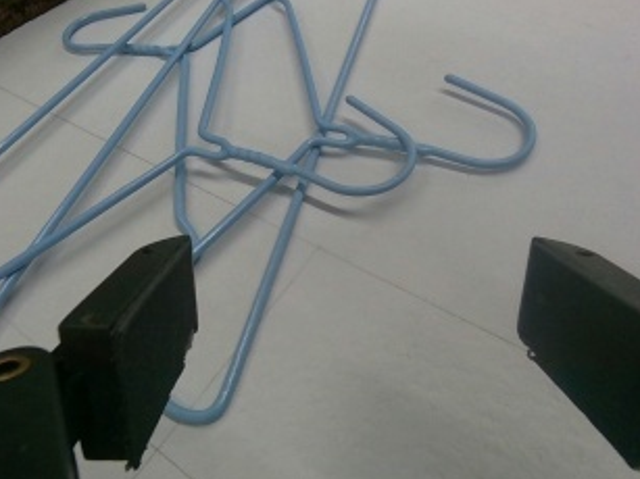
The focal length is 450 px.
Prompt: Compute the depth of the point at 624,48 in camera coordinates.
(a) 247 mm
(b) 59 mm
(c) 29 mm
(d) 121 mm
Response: (a)

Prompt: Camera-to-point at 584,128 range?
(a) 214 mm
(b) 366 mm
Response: (a)

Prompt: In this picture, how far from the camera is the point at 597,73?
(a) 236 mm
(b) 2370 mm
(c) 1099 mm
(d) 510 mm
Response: (a)

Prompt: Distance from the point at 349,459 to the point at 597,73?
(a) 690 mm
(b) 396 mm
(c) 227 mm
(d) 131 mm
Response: (c)

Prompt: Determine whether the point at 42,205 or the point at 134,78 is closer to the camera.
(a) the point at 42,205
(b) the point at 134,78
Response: (a)

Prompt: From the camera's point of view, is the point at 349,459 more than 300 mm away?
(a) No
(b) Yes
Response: (a)

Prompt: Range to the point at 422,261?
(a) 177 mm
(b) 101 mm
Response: (a)

